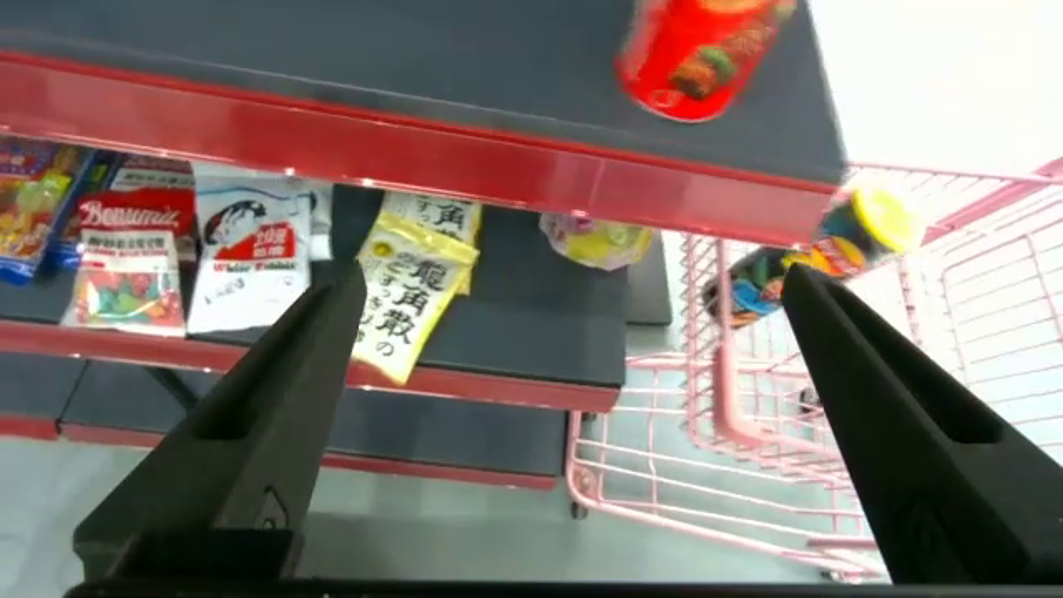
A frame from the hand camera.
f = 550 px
**Question:** Length of the straight line joining the yellow lid at x=887, y=218 and the yellow packet at x=419, y=263, in inches? No need to be exact. Digits only.
**Answer:** 19

**Question:** closer to camera: the yellow packet at x=419, y=263 or the yellow lid at x=887, y=218?
**Answer:** yellow lid

**Question:** what is distance of the cart at x=733, y=480 to the camera
(in inches) No need to be exact. Digits only.
**Answer:** 45

